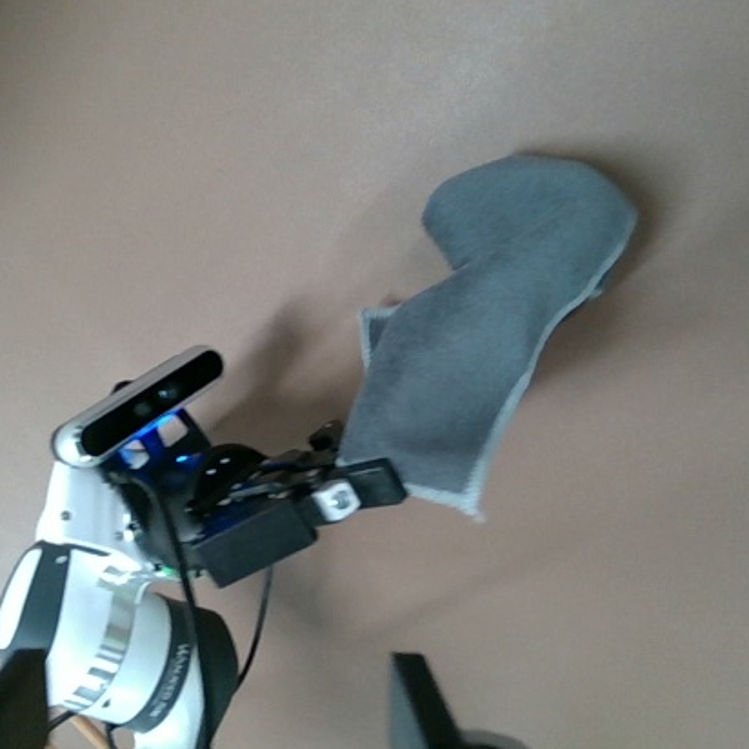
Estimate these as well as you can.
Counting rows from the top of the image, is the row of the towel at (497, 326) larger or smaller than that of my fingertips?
smaller
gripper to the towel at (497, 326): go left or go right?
right
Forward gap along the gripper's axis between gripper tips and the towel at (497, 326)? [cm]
18.5 centimetres
